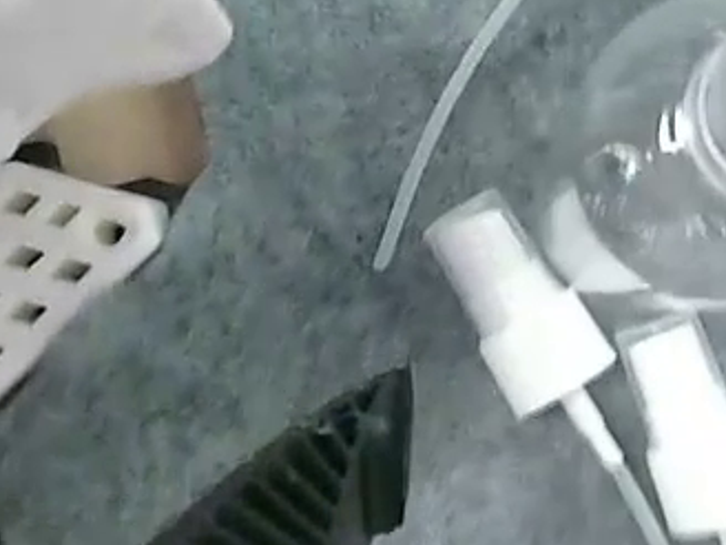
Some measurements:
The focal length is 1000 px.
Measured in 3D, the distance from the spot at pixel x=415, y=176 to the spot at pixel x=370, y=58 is 2.6 cm.
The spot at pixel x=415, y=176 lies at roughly 20.6 cm from the camera.
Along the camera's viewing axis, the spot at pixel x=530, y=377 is 18.9 cm out.
